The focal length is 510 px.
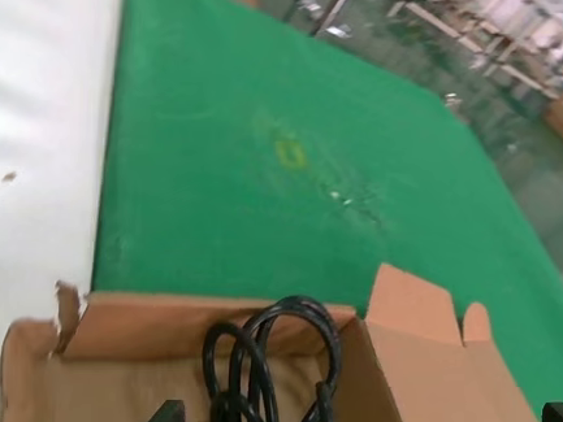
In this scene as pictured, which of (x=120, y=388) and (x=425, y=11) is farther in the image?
(x=425, y=11)

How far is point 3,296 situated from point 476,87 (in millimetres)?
4407

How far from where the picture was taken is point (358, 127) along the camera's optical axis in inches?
25.30

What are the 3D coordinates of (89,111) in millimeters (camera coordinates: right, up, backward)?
(-155, 81, -425)

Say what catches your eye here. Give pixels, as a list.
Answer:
- cord (272,396)

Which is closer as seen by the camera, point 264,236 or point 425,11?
point 264,236

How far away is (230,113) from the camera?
20.35 inches

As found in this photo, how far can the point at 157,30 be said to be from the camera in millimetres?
546

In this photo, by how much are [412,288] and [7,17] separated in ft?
1.354

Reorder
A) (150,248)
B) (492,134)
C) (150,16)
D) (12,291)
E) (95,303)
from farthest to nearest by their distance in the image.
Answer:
(492,134), (150,16), (150,248), (12,291), (95,303)

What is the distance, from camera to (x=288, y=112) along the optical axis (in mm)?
576

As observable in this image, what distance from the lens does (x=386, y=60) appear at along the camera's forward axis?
11.660ft

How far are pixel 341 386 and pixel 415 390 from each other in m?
0.050

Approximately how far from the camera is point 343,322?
1.130 feet

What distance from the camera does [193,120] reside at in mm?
477

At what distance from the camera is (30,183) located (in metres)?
0.350

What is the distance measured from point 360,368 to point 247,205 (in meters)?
0.171

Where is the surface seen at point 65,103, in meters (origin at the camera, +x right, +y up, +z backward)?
(-0.171, 0.086, -0.417)
